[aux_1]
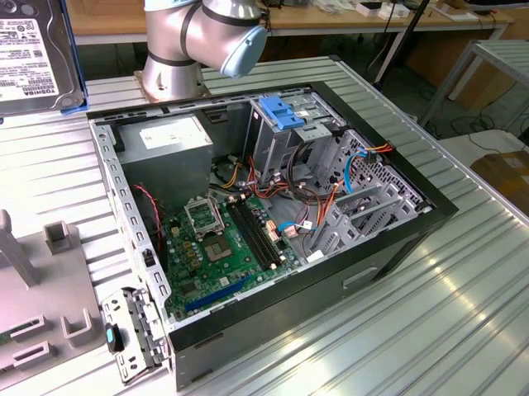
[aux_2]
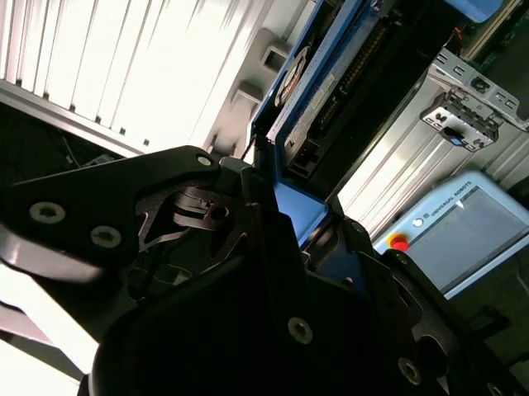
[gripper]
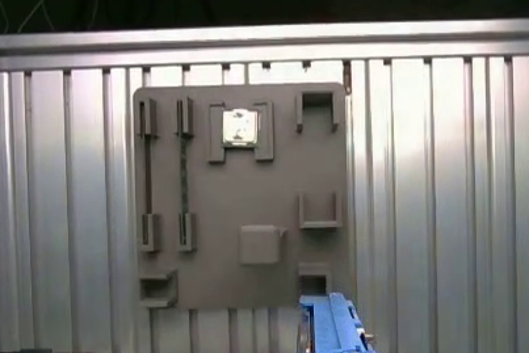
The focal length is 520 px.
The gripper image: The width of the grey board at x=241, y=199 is 20.4cm.
